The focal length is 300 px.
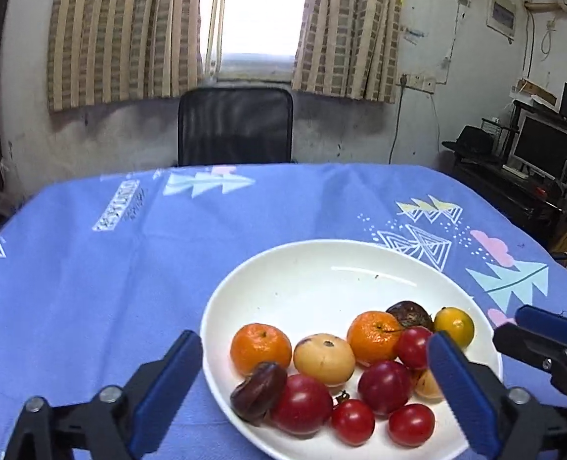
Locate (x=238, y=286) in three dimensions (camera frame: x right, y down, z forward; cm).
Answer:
(-4.2, 5.1, 27.4)

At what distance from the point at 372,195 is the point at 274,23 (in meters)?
1.03

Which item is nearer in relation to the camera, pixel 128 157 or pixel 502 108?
pixel 128 157

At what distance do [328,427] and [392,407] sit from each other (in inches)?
1.83

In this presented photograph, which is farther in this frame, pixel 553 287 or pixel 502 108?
pixel 502 108

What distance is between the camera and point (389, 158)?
1.48m

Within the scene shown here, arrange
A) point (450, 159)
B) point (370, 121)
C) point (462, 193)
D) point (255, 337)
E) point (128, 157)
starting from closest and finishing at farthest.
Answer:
point (255, 337)
point (462, 193)
point (128, 157)
point (370, 121)
point (450, 159)

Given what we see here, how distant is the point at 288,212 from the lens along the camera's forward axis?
0.45 m

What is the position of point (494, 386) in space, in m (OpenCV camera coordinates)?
(0.060, 0.045, 0.064)

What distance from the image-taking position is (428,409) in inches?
6.31

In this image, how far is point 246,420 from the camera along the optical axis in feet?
0.52

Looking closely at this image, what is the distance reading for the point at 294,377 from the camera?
17.6 centimetres

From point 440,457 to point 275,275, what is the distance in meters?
0.22

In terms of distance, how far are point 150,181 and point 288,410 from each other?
48.3cm

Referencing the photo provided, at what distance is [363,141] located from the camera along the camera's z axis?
4.684 ft

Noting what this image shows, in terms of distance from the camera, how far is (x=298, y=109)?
130.8cm

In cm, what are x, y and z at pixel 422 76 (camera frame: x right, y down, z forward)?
(68.5, -80.1, 129.3)

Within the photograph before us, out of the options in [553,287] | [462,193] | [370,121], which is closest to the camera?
[553,287]

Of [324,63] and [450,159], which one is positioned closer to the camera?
[324,63]

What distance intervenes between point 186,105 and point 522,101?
5.441 ft

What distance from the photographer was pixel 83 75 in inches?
36.13

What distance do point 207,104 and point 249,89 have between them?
0.16m

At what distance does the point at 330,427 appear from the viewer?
0.18m
